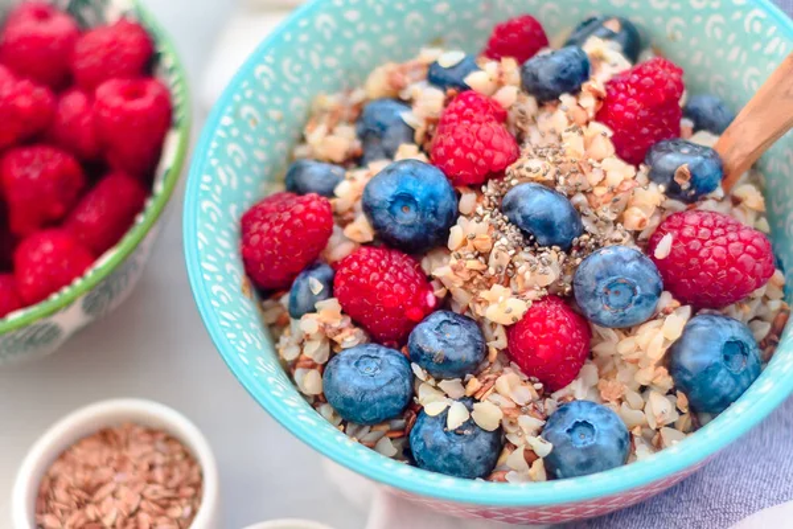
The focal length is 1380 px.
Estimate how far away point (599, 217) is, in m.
0.239
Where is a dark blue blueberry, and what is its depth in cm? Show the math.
Location: (714, 361)
Edge pixels: (701, 410), (726, 316)
Size in pixels = √((726 − 701)² + (410 − 316)²) = 97 px
Real size ≈ 1.6 cm
Depth = focal length × real size ÷ size in pixels = 1380 × 1.6 ÷ 97 = 22.8 cm
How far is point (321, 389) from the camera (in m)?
0.243
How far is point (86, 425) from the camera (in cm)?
27.2
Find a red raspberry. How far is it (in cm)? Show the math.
Location: (711, 258)
Edge pixels: (648, 246), (773, 271)
Size in pixels = √((773 − 648)² + (271 − 246)²) = 127 px
Real size ≈ 2.2 cm
Depth = focal length × real size ÷ size in pixels = 1380 × 2.2 ÷ 127 = 23.9 cm
